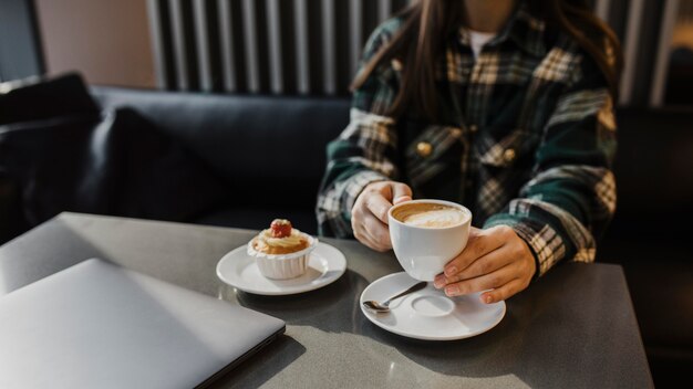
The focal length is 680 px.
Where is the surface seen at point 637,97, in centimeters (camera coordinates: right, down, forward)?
(89, -30, 208)

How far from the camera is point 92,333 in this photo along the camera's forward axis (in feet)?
2.36

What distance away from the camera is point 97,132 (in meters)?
1.89

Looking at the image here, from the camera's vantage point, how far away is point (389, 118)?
1330 millimetres

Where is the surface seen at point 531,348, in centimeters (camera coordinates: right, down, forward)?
(20, 17, 74)

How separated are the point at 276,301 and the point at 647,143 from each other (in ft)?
4.11

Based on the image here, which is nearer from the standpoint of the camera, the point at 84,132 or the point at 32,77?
the point at 84,132

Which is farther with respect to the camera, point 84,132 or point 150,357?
point 84,132

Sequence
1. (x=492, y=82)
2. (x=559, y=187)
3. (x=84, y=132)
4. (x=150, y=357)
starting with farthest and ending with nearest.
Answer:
(x=84, y=132), (x=492, y=82), (x=559, y=187), (x=150, y=357)

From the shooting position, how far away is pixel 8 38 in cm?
238

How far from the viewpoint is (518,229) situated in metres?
0.93

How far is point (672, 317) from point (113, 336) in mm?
1108

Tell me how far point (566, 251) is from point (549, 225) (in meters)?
0.04

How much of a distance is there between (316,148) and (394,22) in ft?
1.99

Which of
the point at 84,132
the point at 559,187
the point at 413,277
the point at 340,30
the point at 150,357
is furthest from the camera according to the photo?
the point at 340,30

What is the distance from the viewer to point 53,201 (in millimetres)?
1767

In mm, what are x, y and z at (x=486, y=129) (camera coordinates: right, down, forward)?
(275, -127, 1335)

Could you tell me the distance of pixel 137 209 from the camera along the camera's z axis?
6.18 ft

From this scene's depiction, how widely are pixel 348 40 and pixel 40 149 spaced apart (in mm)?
1001

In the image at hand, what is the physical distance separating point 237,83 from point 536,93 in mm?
1314

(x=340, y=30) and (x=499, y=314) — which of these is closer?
(x=499, y=314)

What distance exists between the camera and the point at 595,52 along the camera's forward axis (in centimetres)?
124

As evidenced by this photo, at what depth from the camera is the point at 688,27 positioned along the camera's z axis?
6.89ft
